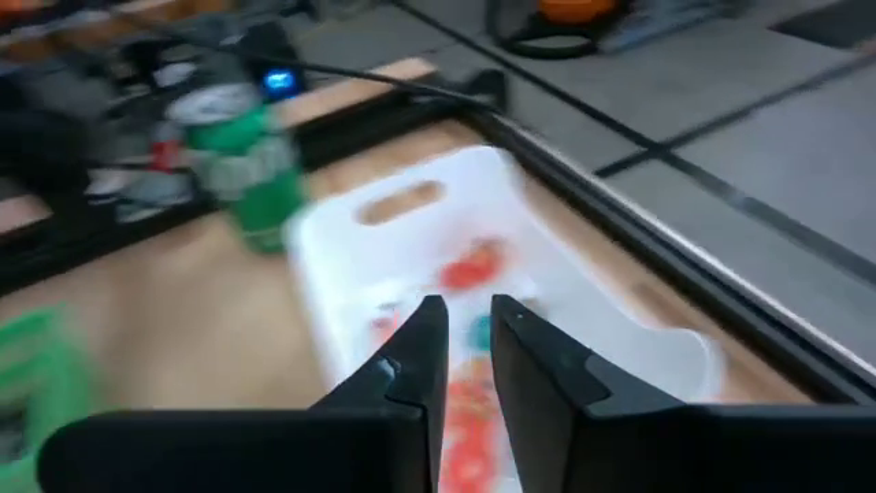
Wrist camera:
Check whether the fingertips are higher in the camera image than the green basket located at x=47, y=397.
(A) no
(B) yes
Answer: (B) yes
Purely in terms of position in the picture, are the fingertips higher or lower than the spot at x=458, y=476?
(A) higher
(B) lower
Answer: (A) higher
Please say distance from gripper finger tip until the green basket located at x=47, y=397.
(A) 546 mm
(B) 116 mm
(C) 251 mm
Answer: (C) 251 mm
